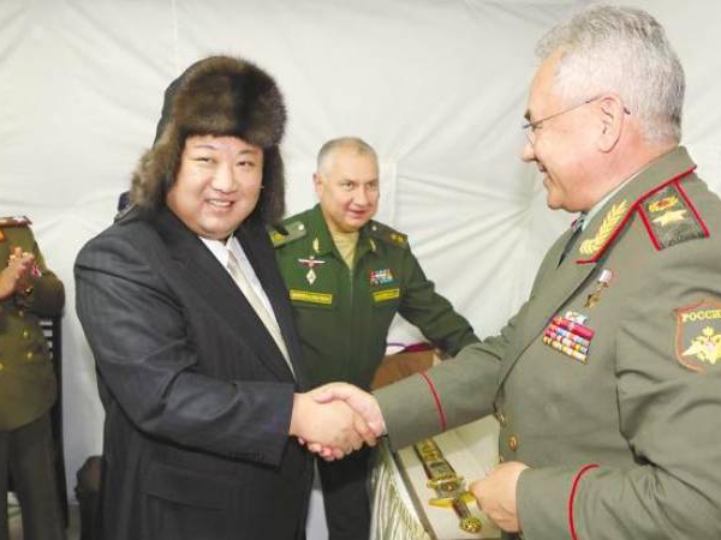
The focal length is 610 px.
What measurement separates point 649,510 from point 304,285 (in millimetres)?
2101

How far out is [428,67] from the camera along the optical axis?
3484 millimetres

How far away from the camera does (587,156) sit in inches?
51.5

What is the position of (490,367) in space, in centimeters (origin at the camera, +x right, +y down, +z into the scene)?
(40, 30, 190)

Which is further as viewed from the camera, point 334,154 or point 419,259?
point 419,259

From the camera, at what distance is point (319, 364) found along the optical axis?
2949 mm

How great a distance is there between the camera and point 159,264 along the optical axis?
1507 mm

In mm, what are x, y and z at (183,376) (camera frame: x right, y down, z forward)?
(-441, 264, 1491)

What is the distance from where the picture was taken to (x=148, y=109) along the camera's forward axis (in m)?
3.28

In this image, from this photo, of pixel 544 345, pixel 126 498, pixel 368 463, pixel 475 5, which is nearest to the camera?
pixel 544 345

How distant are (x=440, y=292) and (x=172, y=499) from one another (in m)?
2.47

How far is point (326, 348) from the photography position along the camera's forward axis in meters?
2.93

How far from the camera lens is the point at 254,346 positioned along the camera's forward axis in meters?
1.62

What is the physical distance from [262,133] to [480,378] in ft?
3.21

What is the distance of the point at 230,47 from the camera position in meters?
3.26

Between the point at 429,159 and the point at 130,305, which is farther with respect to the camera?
the point at 429,159

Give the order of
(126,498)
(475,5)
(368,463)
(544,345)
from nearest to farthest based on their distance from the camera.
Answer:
(544,345) < (126,498) < (368,463) < (475,5)

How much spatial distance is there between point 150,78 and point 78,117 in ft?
1.45

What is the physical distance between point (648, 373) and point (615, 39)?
0.66 m

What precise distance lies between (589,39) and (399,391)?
3.56ft

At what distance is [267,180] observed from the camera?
1.97m

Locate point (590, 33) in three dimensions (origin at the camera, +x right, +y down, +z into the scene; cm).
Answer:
(47, -48, 126)
